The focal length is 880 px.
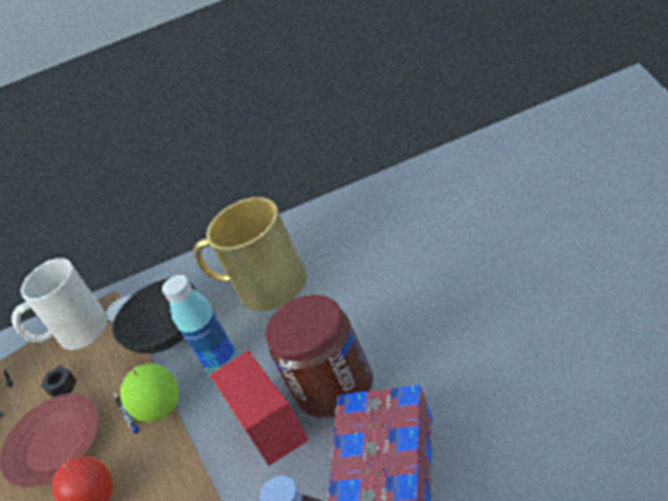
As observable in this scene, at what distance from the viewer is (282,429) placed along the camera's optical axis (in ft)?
2.928

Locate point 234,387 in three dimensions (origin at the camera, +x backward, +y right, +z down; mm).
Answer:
(-918, -105, 145)

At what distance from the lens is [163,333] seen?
1119 mm

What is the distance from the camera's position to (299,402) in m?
0.932

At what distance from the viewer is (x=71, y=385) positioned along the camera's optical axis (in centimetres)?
109.9

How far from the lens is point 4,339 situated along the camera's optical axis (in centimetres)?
124.1

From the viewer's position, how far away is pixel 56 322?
1.128 meters

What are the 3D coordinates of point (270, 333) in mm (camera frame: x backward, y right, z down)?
(-901, -65, 86)

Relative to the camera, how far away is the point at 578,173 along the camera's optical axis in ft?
3.608

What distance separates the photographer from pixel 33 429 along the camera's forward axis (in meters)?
1.056

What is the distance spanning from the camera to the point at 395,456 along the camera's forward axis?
81.0 cm
